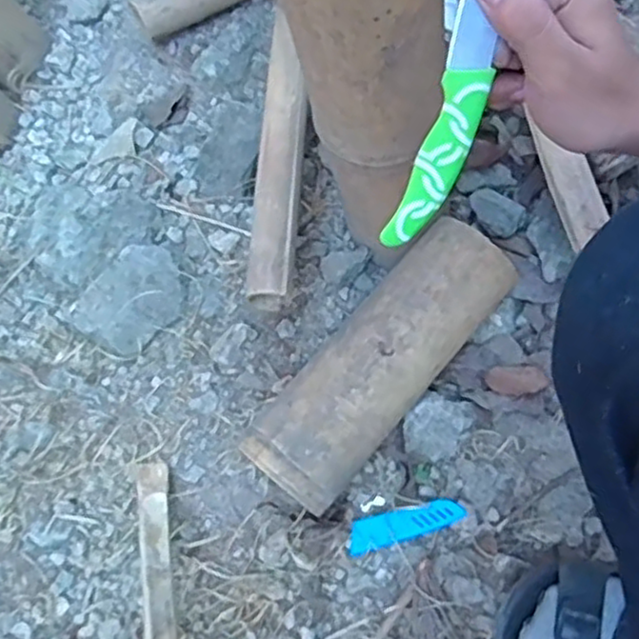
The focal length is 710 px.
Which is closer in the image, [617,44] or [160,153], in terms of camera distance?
[617,44]

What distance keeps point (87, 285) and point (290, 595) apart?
1.090 ft

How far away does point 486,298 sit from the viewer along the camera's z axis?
58.6 cm

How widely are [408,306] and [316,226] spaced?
16.8cm

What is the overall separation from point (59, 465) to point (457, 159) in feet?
1.632

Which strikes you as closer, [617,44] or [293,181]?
[617,44]

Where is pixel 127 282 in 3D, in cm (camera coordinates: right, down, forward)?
(-17.3, -3.8, 68.3)

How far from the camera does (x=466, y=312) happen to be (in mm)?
583

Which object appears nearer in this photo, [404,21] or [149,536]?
[404,21]

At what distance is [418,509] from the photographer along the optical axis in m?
0.602

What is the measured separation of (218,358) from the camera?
0.667m

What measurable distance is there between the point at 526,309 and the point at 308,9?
36.5 centimetres

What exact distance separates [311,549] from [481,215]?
34.1 cm

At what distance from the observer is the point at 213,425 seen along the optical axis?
66.6 cm

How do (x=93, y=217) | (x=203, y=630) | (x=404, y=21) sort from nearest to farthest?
(x=404, y=21) < (x=203, y=630) < (x=93, y=217)

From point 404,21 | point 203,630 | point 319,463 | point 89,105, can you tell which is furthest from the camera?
point 89,105

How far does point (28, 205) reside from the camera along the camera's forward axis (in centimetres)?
74.7

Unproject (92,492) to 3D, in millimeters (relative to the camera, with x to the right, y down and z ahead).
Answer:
(-192, 147, 667)

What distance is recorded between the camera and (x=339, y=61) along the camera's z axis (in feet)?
1.398

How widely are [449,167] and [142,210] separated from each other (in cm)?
44.7

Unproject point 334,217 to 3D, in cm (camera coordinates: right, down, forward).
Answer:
(1.8, -10.4, 70.5)

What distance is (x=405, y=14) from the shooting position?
0.392 meters

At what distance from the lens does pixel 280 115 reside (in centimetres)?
62.0
